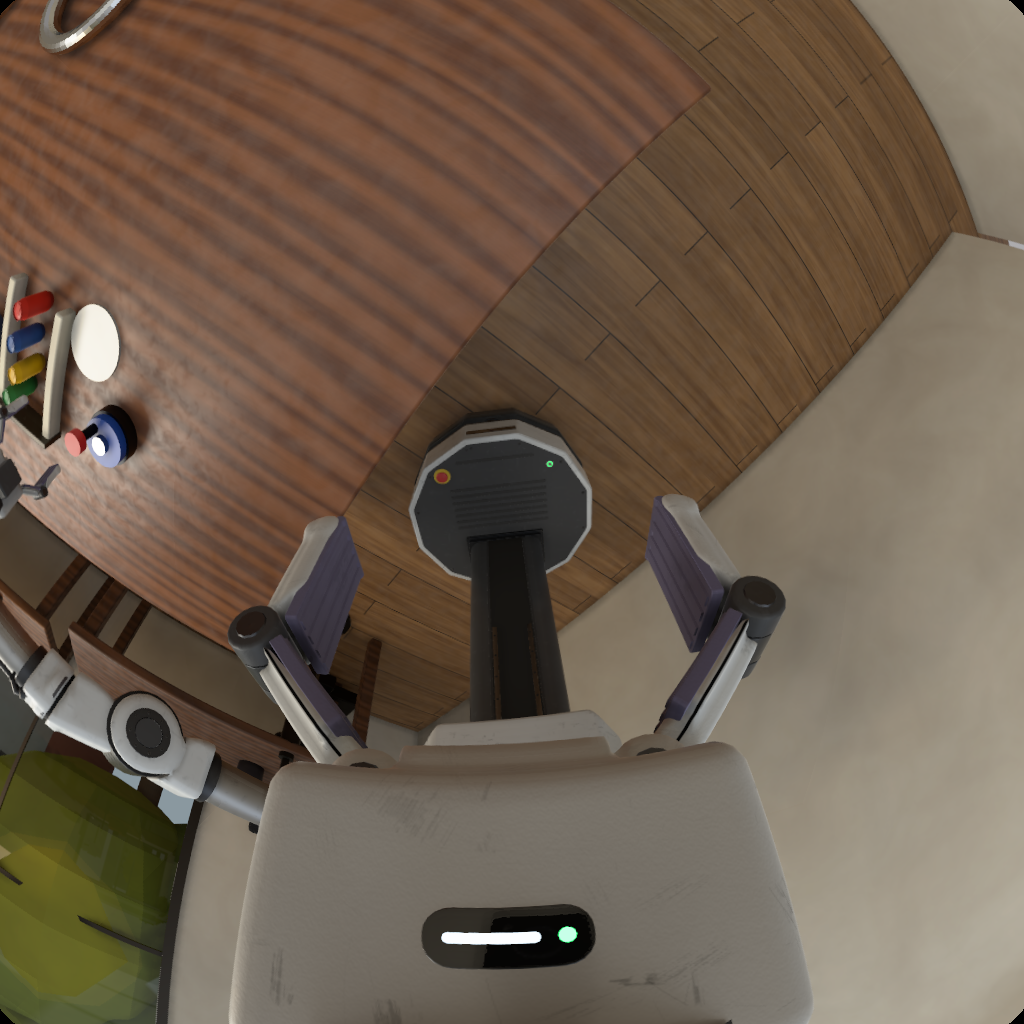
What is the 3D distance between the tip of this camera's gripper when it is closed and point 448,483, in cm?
110.0

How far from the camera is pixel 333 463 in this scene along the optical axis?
624mm

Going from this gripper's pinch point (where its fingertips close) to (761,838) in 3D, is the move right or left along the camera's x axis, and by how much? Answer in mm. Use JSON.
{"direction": "right", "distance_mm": 35}

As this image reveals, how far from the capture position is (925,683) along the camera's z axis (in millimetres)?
650

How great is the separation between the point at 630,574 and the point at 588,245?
1.317m

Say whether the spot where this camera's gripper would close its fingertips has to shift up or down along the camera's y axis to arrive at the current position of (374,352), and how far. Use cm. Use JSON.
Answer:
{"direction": "up", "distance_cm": 22.3}

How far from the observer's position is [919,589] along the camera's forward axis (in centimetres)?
77.6

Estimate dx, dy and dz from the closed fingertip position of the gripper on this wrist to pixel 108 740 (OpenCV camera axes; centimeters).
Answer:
(-40.6, 22.4, 11.7)

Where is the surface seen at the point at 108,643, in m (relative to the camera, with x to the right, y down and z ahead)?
(-2.105, 0.686, 1.465)

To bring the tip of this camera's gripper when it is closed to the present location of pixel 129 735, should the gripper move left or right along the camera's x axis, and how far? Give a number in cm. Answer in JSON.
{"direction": "left", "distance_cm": 38.6}

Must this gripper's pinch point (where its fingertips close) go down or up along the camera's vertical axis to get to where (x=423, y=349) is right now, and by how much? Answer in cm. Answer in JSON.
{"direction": "up", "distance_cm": 22.5}

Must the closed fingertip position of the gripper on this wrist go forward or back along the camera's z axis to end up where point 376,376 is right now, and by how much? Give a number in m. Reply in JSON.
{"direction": "forward", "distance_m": 0.418}

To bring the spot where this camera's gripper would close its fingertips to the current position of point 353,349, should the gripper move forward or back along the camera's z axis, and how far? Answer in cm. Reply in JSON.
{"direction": "forward", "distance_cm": 39.3}

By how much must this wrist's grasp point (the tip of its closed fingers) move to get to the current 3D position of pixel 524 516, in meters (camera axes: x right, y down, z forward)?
(0.041, 0.006, 1.162)

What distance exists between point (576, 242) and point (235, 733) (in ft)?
6.530

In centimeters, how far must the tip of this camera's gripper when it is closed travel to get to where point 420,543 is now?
123.4

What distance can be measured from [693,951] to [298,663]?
0.087 m

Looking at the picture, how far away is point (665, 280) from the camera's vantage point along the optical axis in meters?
1.142

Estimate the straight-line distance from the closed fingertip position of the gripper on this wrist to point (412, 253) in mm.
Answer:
483

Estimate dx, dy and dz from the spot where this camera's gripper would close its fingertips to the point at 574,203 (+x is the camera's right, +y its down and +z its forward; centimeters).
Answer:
(8.2, -39.3, 30.2)
